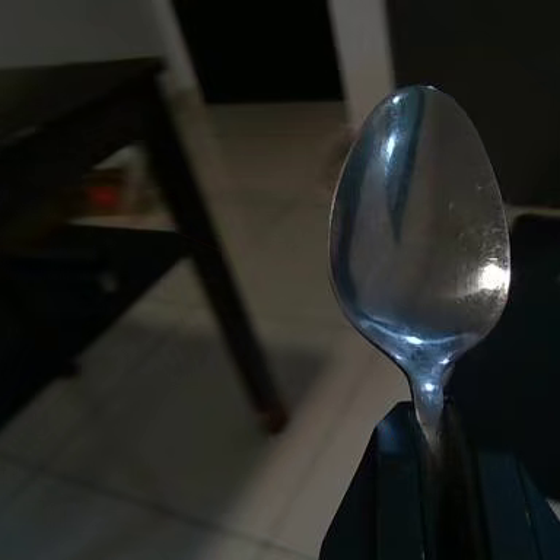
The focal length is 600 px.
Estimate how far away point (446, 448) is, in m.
0.088
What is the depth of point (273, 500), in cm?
98.1
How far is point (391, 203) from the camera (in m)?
0.123
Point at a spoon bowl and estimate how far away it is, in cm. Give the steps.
Pixel: (417, 253)
Endpoints: (330, 263), (509, 263)
Apparent span = 509 - 330 = 179 px
Real span ≈ 3.9 cm
Depth = focal length · real span / apparent span = 600 · 3.9 / 179 = 13.1 cm
